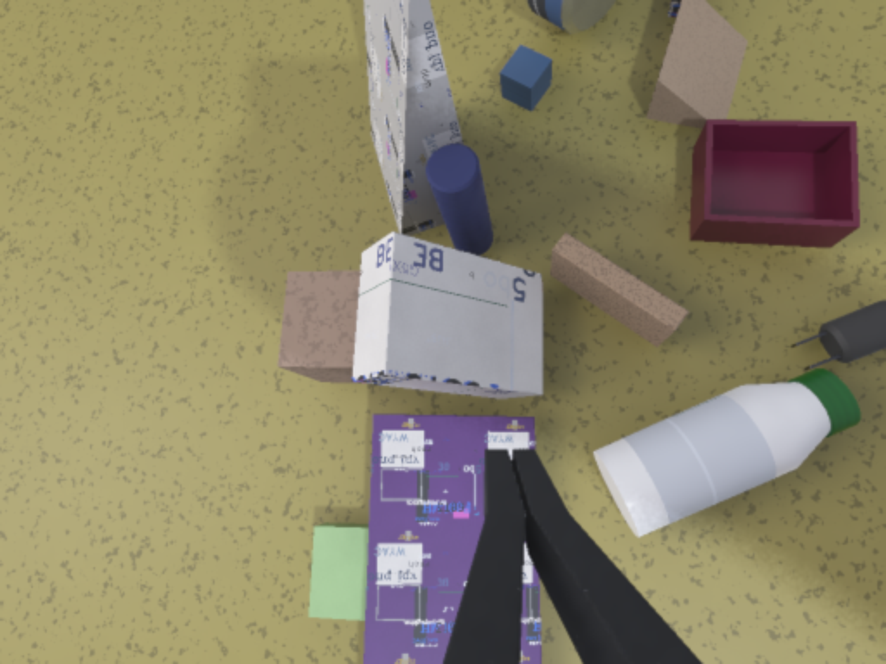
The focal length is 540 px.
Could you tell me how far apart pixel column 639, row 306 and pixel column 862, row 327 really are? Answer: about 11.0 centimetres
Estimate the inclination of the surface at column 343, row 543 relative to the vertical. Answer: about 90 degrees
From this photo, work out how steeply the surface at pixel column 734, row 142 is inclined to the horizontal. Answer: about 88 degrees
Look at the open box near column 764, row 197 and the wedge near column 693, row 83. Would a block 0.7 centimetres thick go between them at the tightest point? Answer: yes
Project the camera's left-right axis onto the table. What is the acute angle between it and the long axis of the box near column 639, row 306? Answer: about 39 degrees
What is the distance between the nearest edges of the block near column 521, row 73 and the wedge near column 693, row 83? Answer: about 6.2 centimetres
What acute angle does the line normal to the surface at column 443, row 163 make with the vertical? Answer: about 0 degrees
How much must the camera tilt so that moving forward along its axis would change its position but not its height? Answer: about 74 degrees
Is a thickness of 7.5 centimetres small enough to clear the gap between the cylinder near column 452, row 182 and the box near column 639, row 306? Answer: no
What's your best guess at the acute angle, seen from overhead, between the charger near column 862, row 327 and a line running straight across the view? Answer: about 21 degrees
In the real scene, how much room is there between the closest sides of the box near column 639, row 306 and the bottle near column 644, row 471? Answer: about 3.5 centimetres
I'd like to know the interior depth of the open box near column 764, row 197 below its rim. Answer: about 2.5 centimetres
